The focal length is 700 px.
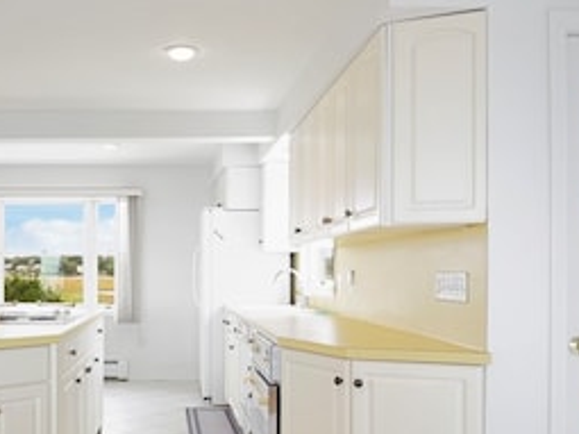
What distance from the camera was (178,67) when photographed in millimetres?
4106

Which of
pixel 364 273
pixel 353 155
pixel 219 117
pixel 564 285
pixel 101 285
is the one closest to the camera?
pixel 564 285

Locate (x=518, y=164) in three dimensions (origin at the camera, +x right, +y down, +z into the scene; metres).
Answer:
(0.80, -0.18, 2.74)

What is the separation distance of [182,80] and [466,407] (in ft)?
8.78

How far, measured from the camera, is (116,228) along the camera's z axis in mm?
7509

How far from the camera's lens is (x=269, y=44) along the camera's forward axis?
12.4ft

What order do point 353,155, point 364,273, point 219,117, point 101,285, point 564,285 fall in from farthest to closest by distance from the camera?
point 101,285, point 219,117, point 364,273, point 353,155, point 564,285

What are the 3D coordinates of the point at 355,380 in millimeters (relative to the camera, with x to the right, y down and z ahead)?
(234, 627, 2698)

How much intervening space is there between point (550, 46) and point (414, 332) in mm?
1322

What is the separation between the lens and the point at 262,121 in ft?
17.5

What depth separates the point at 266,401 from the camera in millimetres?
3397

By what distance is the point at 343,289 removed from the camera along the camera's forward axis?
455cm

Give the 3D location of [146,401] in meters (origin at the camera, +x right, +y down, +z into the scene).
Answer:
(-1.32, 1.69, 6.16)

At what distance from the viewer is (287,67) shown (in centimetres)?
418

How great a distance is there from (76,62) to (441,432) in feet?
8.99

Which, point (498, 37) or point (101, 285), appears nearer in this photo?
point (498, 37)

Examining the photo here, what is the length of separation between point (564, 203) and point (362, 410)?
1.05m

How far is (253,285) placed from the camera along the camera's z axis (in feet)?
20.3

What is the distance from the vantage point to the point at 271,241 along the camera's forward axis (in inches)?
229

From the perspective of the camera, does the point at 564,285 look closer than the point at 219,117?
Yes

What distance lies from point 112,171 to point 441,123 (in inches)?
211

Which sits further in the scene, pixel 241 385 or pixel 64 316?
pixel 241 385

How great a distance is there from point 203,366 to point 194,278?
1410 millimetres
